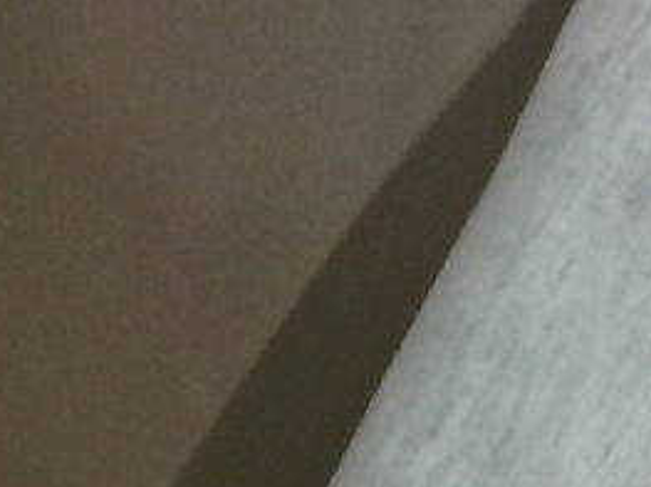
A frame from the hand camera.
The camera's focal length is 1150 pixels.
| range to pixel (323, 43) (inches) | 6.4 |
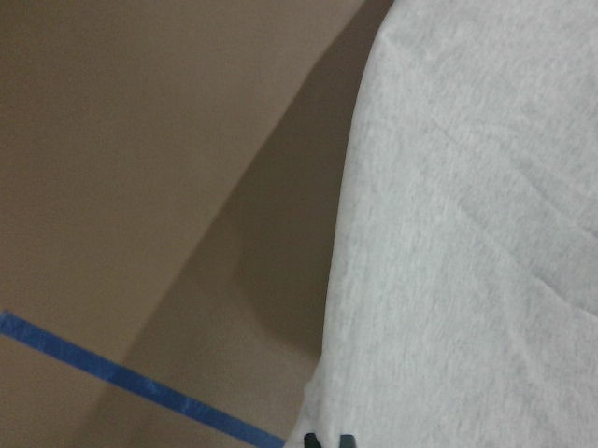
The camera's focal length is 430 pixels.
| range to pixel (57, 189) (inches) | 7.6 |
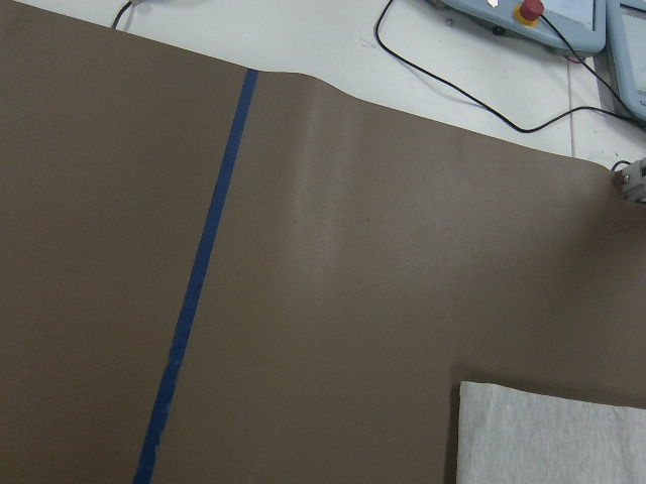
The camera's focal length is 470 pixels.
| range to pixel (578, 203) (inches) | 17.3 |
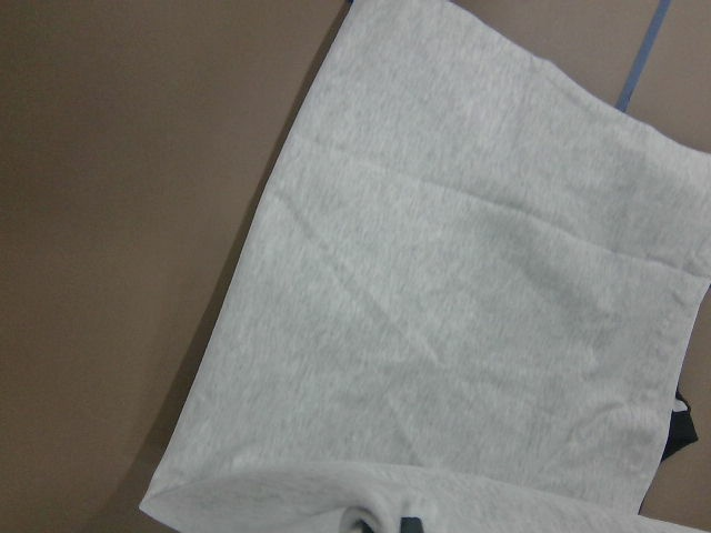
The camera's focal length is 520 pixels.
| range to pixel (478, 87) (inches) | 13.6 |
